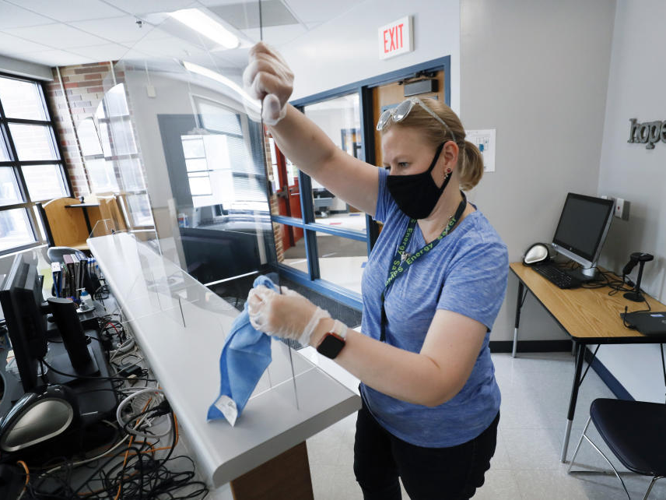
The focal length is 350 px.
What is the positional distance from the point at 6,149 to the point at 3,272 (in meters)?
1.51

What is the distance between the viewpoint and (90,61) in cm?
425

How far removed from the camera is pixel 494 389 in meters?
0.91

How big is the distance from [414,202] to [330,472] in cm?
149

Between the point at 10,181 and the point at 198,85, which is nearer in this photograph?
the point at 198,85

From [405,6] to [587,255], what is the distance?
1970 millimetres

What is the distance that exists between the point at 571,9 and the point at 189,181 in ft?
8.02

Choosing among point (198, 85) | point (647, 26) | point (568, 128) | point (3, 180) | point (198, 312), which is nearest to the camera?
point (198, 85)

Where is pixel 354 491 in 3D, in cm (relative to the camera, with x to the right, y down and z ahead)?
(10, 111, 161)

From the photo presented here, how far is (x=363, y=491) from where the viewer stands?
1086mm

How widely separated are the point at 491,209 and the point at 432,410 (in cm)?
192

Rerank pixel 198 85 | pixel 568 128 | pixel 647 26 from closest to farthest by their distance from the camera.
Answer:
1. pixel 198 85
2. pixel 647 26
3. pixel 568 128

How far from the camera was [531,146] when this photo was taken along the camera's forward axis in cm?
228

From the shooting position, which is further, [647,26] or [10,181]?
[10,181]

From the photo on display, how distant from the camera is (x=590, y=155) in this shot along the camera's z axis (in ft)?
7.40

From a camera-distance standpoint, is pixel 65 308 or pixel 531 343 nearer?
pixel 65 308

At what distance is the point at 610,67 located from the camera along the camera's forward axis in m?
2.12

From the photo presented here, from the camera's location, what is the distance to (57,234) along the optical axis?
404cm

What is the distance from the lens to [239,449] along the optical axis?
23.1 inches

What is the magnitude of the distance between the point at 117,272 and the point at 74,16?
2.55 m

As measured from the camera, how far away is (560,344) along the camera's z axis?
8.58 feet

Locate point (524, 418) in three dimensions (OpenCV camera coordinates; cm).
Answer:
(108, 95, 201)

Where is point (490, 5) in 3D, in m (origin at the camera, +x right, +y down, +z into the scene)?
(0.94, -1.46, 2.12)
